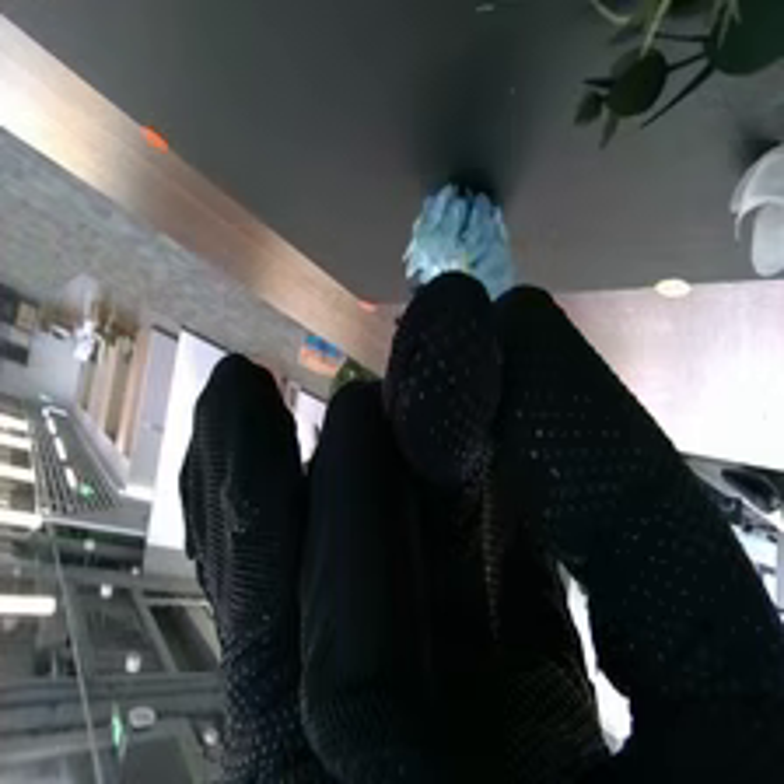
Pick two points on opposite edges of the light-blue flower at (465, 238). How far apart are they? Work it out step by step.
Physical size: about 4.1 cm
Edges: (410, 231), (507, 244)
Size in pixels = sqrt((507 - 410)^2 + (244 - 231)^2) = 98 px
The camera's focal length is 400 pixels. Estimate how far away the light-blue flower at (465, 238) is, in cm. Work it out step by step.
Distance from the camera = focal length * physical size / size in pixels = 400 * 4.1 / 98 = 16.7 cm
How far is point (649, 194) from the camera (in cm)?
13.9
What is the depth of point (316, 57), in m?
0.136
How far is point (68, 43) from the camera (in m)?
0.169
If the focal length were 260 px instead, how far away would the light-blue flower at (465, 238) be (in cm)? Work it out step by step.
Distance from the camera = focal length * physical size / size in pixels = 260 * 4.1 / 98 = 10.9 cm
